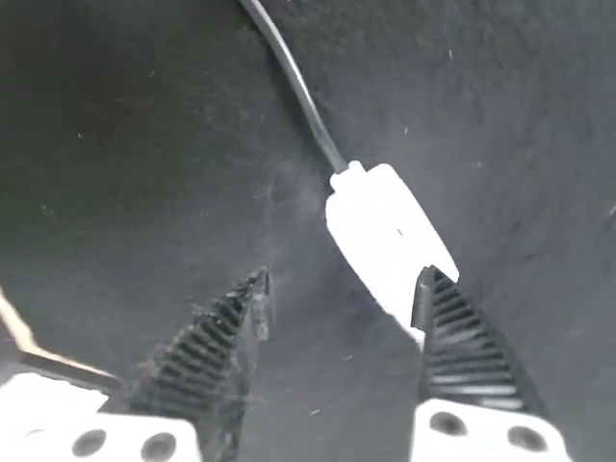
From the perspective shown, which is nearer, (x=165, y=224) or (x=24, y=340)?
(x=165, y=224)

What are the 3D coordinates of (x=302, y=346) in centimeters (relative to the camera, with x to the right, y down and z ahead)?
(0.0, 5.4, 19.5)

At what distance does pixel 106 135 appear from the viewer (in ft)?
0.505

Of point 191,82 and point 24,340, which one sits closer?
point 191,82

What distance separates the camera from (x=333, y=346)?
195mm

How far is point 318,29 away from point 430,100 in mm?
44

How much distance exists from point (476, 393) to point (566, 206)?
11.0 cm

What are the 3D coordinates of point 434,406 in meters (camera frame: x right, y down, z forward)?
(0.024, 0.033, 0.079)

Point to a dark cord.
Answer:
(296, 81)

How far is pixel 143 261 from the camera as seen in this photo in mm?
175

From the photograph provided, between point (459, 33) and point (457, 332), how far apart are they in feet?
0.311

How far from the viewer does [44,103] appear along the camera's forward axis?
0.149m

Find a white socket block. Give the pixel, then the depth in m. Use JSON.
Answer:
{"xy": [385, 242], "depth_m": 0.161}

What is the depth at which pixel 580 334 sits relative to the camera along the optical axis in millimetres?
192

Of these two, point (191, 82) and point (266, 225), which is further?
point (266, 225)

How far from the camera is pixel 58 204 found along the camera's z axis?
0.542 feet

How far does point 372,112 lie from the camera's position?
150 mm

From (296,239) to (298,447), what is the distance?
119mm

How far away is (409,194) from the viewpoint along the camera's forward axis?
0.163 metres
